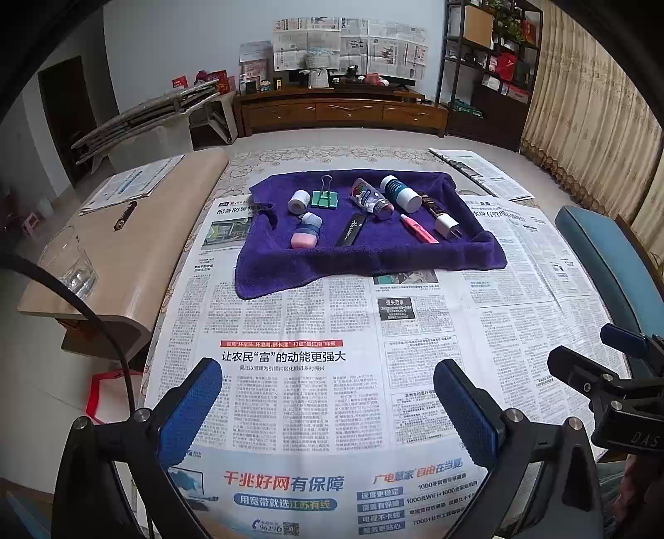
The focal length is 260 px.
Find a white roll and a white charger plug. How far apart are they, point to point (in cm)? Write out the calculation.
White roll: at (298, 202), depth ≈ 37.5 cm
White charger plug: at (446, 225), depth ≈ 34.3 cm
Gap across the image ≈ 22.6 cm
Depth gap = 37.5 - 34.3 = 3.2 cm
Distance = √(gap across the image² + depth gap²) = √(22.6² + 3.2²) = 22.8 cm
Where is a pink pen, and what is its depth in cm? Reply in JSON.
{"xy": [418, 228], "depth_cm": 35.3}
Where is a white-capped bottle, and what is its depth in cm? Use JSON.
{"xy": [401, 194], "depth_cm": 37.9}
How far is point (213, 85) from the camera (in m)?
1.197
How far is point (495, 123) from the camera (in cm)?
176.3
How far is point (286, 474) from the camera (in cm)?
18.1
